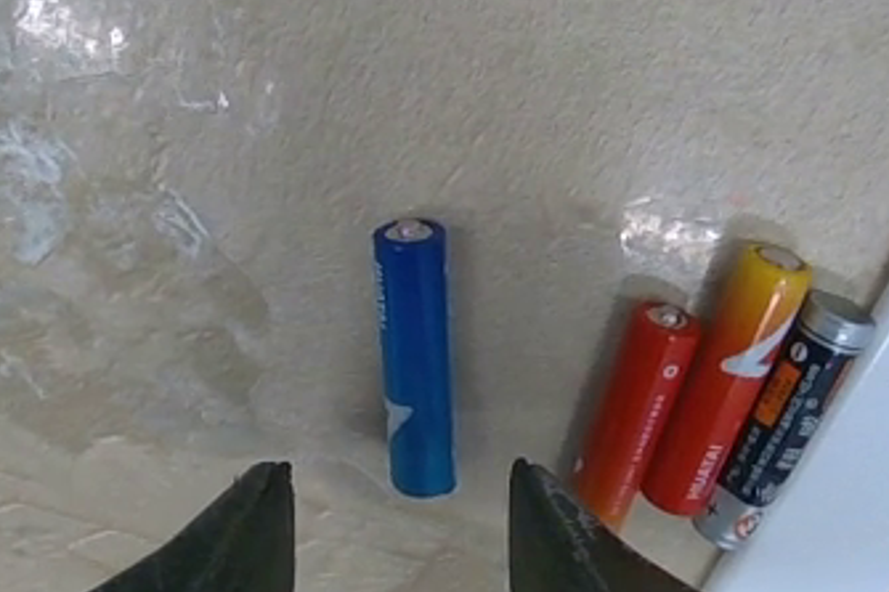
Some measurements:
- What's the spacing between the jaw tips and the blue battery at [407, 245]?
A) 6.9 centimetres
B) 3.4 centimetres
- B
